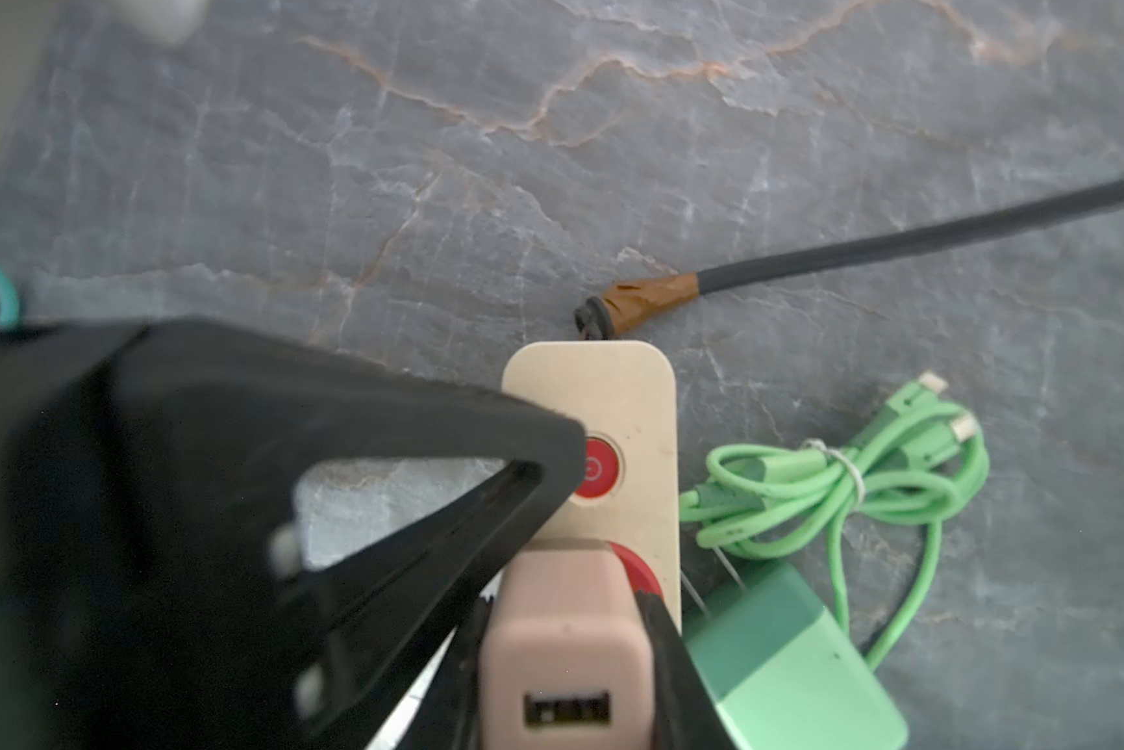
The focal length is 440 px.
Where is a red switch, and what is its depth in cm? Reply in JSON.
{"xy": [595, 467], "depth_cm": 11.3}
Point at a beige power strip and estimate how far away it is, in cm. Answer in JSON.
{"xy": [630, 401], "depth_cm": 11.3}
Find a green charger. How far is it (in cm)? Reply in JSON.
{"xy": [786, 665], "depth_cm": 11.3}
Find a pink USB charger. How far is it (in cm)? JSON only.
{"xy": [566, 630], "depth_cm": 6.6}
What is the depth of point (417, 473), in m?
0.139
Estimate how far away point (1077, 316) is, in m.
0.152
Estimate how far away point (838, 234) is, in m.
0.149
